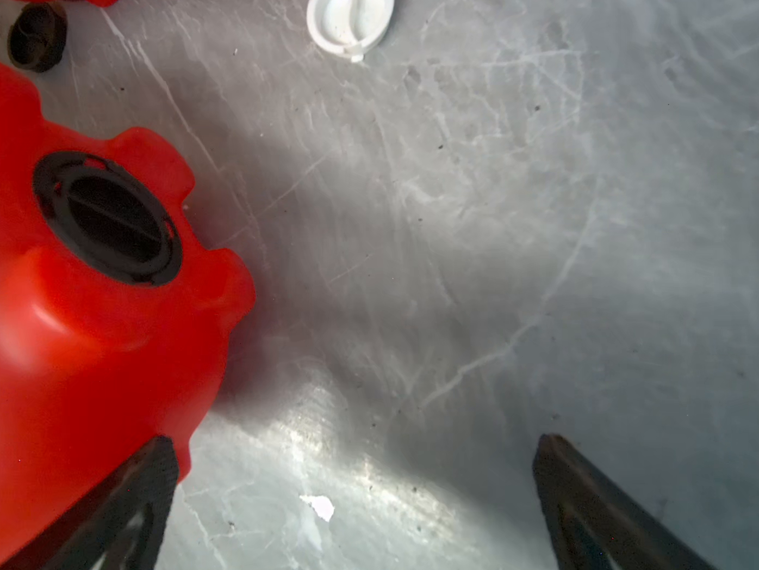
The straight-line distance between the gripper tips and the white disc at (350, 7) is 151 millimeters.
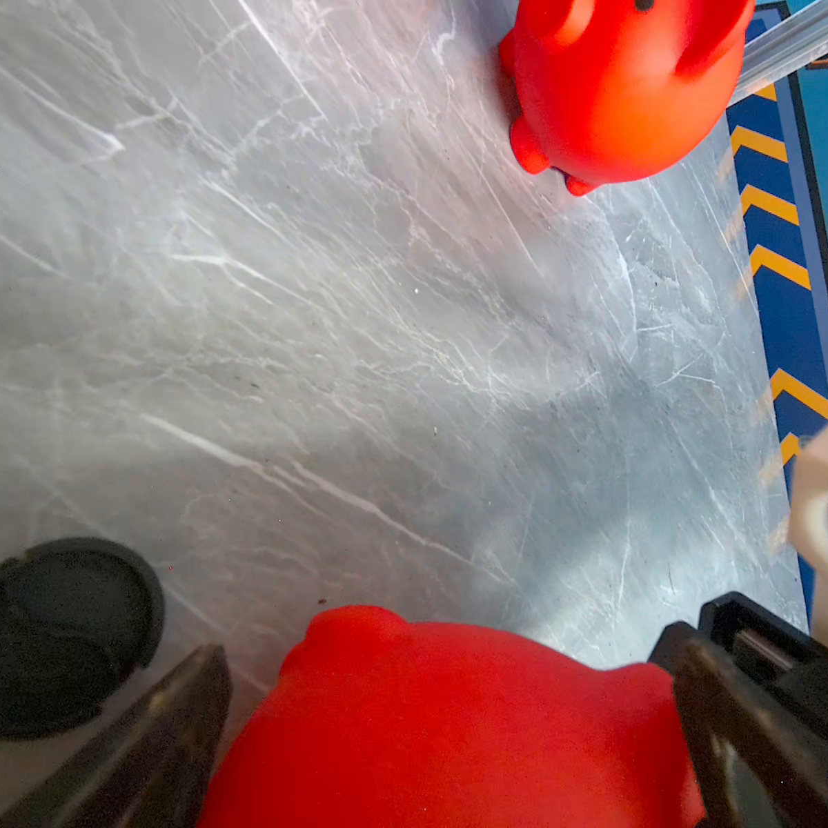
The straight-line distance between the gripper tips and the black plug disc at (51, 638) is 86 millimeters.
